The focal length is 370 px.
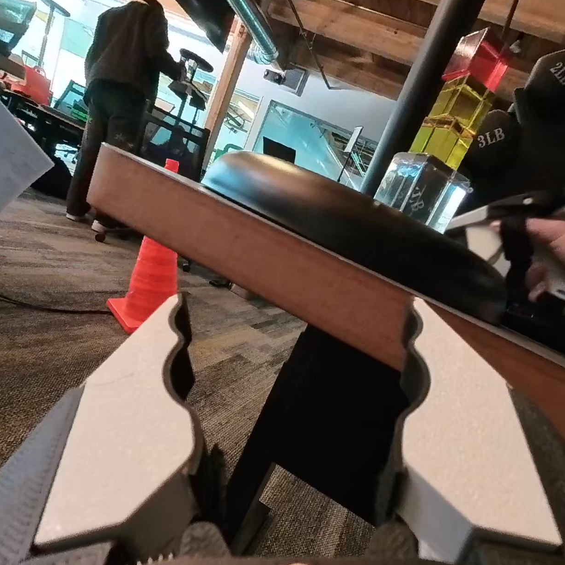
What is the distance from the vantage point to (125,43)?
2813 mm

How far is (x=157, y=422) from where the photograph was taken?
7.8cm

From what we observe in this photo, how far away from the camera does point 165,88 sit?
14.000ft

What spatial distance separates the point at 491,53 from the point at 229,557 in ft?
0.94

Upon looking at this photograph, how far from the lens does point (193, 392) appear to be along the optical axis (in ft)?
4.40

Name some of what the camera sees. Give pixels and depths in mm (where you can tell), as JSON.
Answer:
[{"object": "table", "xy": [290, 266], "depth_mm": 166}, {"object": "clear glass block", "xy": [420, 189]}, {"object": "person", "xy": [122, 84], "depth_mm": 2874}, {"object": "orange cone", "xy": [151, 271], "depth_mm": 1633}]

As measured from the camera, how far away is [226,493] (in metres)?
0.56

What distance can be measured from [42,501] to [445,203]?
0.803 ft

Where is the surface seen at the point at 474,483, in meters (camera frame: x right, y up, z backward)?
(0.035, -0.037, -0.061)

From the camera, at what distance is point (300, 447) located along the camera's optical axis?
8.86 inches

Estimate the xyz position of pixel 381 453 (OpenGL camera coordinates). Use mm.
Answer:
(61, -105, -210)

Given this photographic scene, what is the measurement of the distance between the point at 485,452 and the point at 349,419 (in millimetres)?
159

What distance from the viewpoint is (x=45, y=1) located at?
5445mm

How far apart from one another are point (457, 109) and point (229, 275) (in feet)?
0.58

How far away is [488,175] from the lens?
1.548 feet
